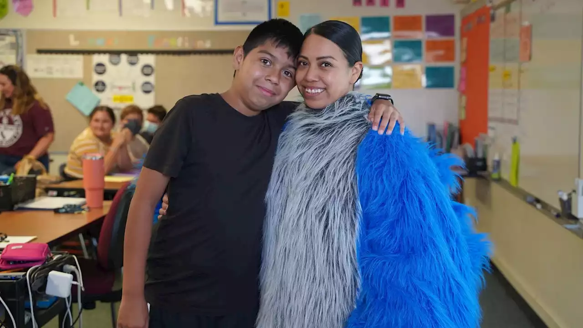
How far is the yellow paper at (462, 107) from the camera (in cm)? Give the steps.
Edge pixels: (462, 94), (461, 120)
True span ~ 21.8 cm
Span in the image = sqrt((462 - 461)**2 + (120 - 94)**2) = 26 px
Focal length ~ 530 px
Distance from the camera = focal length * true span / span in the image = 530 * 21.8 / 26 = 444.4 cm
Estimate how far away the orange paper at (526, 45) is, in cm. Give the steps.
Edge pixels: (526, 23), (525, 62)
True span ~ 21.0 cm
Span in the image = sqrt((526 - 525)**2 + (62 - 23)**2) = 39 px
Distance from the camera = focal length * true span / span in the image = 530 * 21.0 / 39 = 285.4 cm
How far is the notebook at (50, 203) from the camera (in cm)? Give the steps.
Edge pixels: (18, 204), (85, 203)
True span ~ 34.2 cm
Span in the image = sqrt((85 - 18)**2 + (204 - 203)**2) = 67 px
Distance from the camera = focal length * true span / span in the image = 530 * 34.2 / 67 = 270.5 cm
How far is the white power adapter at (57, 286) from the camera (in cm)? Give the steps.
Edge pixels: (61, 271), (56, 296)
True span ~ 8.4 cm
Span in the image = sqrt((61 - 56)**2 + (296 - 271)**2) = 25 px
Distance from the camera = focal length * true span / span in the image = 530 * 8.4 / 25 = 178.1 cm
